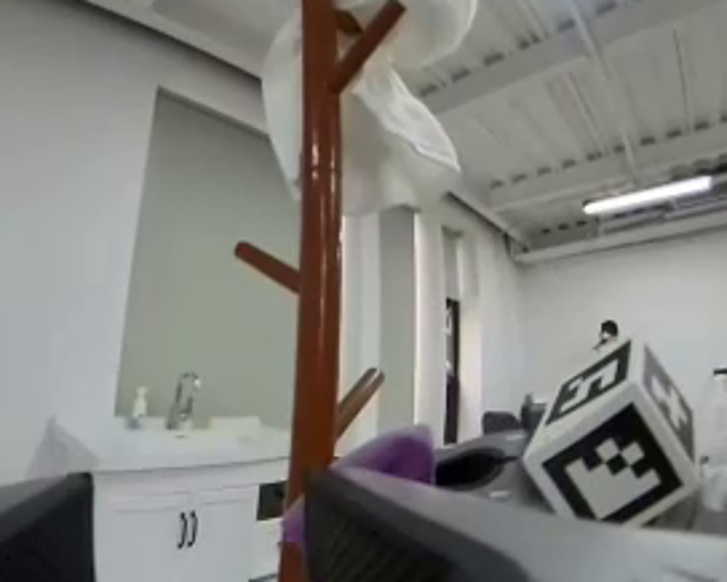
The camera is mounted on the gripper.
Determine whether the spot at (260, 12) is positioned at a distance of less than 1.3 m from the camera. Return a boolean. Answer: False
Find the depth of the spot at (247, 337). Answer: About 1.94 m.
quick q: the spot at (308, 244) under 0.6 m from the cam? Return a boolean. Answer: True
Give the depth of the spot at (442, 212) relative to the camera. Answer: About 3.95 m.
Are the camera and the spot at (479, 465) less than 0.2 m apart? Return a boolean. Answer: False
